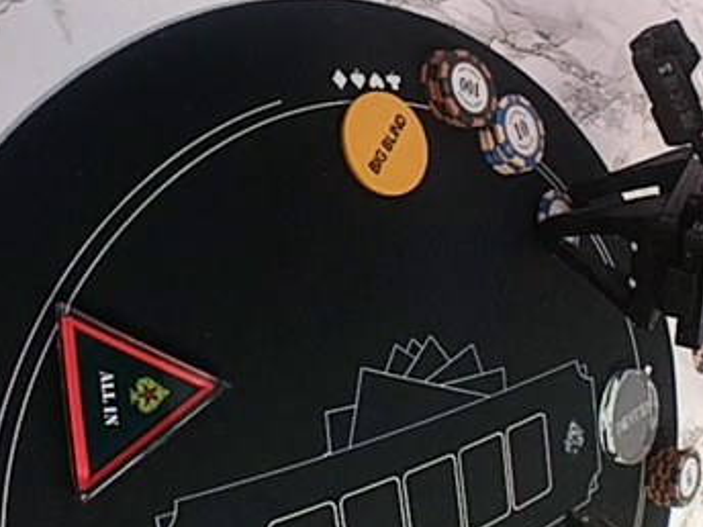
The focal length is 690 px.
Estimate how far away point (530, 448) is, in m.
0.330
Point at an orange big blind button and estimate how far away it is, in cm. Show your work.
Pixel: (383, 139)
Endpoints: (385, 92), (385, 195)
Size in the image = 195 − 92 = 103 px
True size ≈ 4.8 cm
Depth = focal length × true size / size in the image = 690 × 4.8 / 103 = 32.2 cm
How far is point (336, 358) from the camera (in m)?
0.280
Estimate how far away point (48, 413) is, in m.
0.221
